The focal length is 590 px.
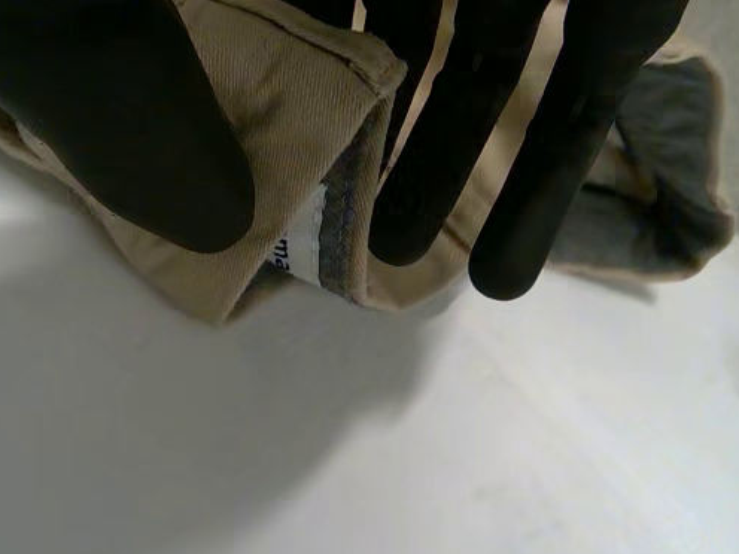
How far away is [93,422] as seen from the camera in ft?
0.332

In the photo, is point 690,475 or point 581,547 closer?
point 581,547

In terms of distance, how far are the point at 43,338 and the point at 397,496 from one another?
82 mm

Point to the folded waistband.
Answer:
(292, 91)

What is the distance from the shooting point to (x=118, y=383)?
0.357ft

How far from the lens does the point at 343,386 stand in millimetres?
144

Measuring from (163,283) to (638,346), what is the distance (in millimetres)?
221

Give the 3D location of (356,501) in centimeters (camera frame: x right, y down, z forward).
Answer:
(-0.3, 4.8, 12.5)

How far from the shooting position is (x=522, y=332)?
21.6 centimetres

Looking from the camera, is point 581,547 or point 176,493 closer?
point 176,493

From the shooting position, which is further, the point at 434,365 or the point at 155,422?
the point at 434,365

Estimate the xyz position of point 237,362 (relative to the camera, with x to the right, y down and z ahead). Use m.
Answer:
(-0.029, 0.019, 0.129)

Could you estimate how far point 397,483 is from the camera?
135mm

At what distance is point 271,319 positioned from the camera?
14.4 centimetres

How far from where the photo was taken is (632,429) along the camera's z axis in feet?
0.712

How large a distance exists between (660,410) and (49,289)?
22.6cm

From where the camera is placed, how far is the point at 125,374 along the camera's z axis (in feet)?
0.364

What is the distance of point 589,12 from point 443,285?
0.099m
